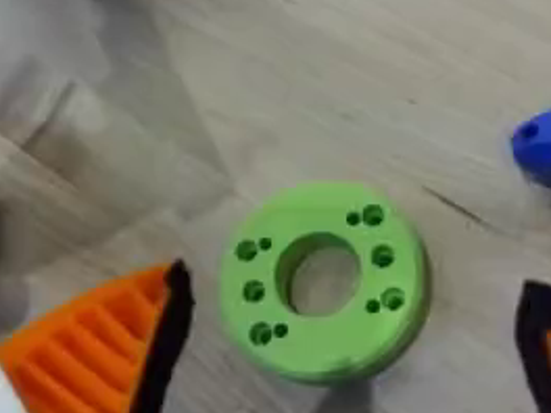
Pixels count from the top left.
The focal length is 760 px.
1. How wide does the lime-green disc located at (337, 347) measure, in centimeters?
I'd put it at 8.9cm.
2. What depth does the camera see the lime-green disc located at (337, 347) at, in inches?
Roughly 12.2in from the viewpoint.
